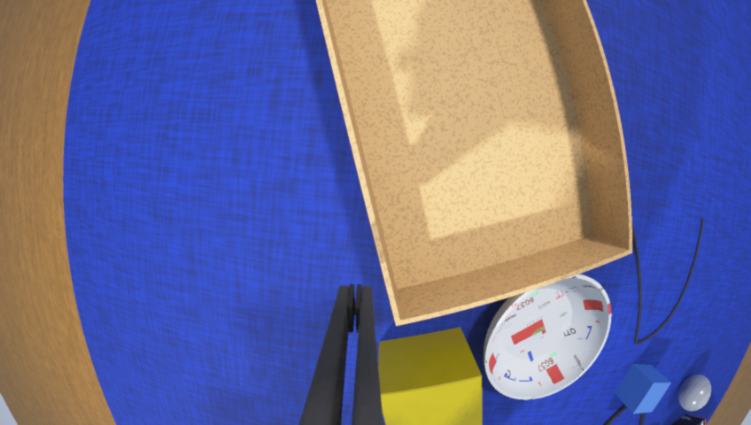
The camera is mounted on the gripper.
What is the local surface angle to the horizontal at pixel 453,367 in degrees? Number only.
90
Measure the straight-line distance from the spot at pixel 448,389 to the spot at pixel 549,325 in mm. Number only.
109
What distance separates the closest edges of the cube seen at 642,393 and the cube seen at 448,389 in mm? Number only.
181
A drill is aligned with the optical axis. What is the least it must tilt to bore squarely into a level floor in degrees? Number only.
9
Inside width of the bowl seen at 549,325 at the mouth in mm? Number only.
98
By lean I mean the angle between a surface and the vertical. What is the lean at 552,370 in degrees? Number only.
39
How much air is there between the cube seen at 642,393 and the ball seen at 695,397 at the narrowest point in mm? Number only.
94
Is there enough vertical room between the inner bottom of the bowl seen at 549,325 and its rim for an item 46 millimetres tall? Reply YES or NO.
NO
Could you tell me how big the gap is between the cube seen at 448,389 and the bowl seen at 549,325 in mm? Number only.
10
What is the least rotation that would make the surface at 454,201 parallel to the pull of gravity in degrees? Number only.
90
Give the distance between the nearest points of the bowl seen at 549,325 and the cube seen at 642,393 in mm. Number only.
97
